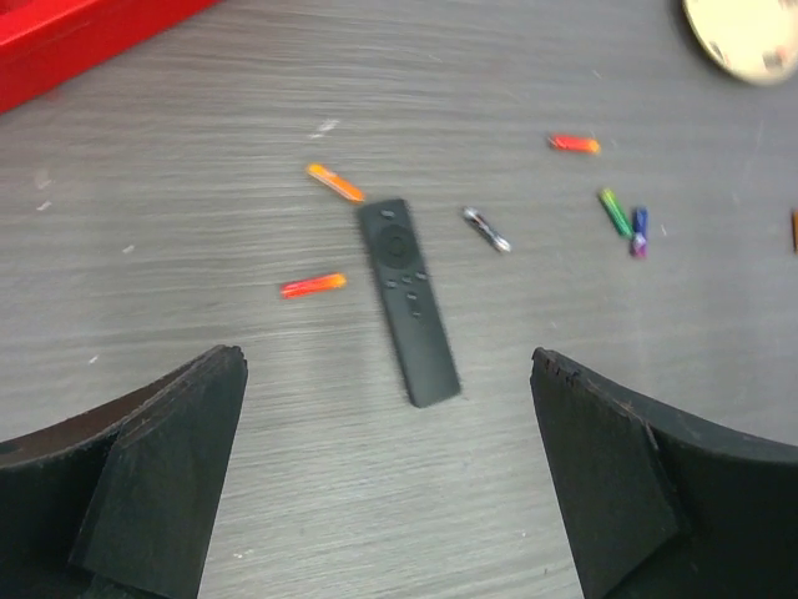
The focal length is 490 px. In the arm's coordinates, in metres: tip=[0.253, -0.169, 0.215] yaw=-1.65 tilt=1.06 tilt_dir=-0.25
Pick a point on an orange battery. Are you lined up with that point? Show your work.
Orange battery: at (331, 281)
Going straight down, the gripper lands at: (310, 371)
Gap right in the picture ≈ 0.011 m
Gap up in the picture ≈ 0.062 m
Picture right, in the arm's axes = (cos(yaw), sin(yaw)) = (cos(-1.65), sin(-1.65)) = (-0.079, -0.997)
Picture up, in the arm's axes = (-sin(yaw), cos(yaw)) = (0.997, -0.079)
Move = gap right × picture right + gap up × picture up = 0.011 × (-0.079, -0.997) + 0.062 × (0.997, -0.079) = (0.061, -0.016) m
New position = tip + move = (0.253, -0.169) + (0.061, -0.016) = (0.314, -0.185) m
Length of the move = √(0.061² + (-0.016)²) = 0.063 m
Lined up (within 0.02 m)? 0.063 ≥ 0.02, so no
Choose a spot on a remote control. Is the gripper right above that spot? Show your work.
Remote control: at (387, 225)
Going straight down, the gripper lands at: (310, 371)
Gap right in the picture ≈ 0.050 m
Gap up in the picture ≈ 0.104 m
Picture right, in the arm's axes = (cos(yaw), sin(yaw)) = (cos(-1.65), sin(-1.65)) = (-0.079, -0.997)
Picture up, in the arm's axes = (-sin(yaw), cos(yaw)) = (0.997, -0.079)
Move = gap right × picture right + gap up × picture up = 0.050 × (-0.079, -0.997) + 0.104 × (0.997, -0.079) = (0.100, -0.058) m
New position = tip + move = (0.253, -0.169) + (0.100, -0.058) = (0.353, -0.227) m
Length of the move = √(0.100² + (-0.058)²) = 0.116 m
Lined up (within 0.02 m)? 0.116 ≥ 0.02, so no
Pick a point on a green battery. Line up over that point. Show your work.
Green battery: at (607, 200)
Going straight down, the gripper lands at: (310, 371)
Gap right in the picture ≈ 0.243 m
Gap up in the picture ≈ 0.143 m
Picture right, in the arm's axes = (cos(yaw), sin(yaw)) = (cos(-1.65), sin(-1.65)) = (-0.079, -0.997)
Picture up, in the arm's axes = (-sin(yaw), cos(yaw)) = (0.997, -0.079)
Move = gap right × picture right + gap up × picture up = 0.243 × (-0.079, -0.997) + 0.143 × (0.997, -0.079) = (0.123, -0.254) m
New position = tip + move = (0.253, -0.169) + (0.123, -0.254) = (0.376, -0.423) m
Length of the move = √(0.123² + (-0.254)²) = 0.282 m
Lined up before the move (within 0.02 m)? 0.282 ≥ 0.02, so no
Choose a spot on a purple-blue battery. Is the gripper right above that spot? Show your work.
Purple-blue battery: at (639, 215)
Going straight down, the gripper lands at: (310, 371)
Gap right in the picture ≈ 0.275 m
Gap up in the picture ≈ 0.133 m
Picture right, in the arm's axes = (cos(yaw), sin(yaw)) = (cos(-1.65), sin(-1.65)) = (-0.079, -0.997)
Picture up, in the arm's axes = (-sin(yaw), cos(yaw)) = (0.997, -0.079)
Move = gap right × picture right + gap up × picture up = 0.275 × (-0.079, -0.997) + 0.133 × (0.997, -0.079) = (0.111, -0.285) m
New position = tip + move = (0.253, -0.169) + (0.111, -0.285) = (0.364, -0.454) m
Length of the move = √(0.111² + (-0.285)²) = 0.306 m
Lined up (within 0.02 m)? 0.306 ≥ 0.02, so no
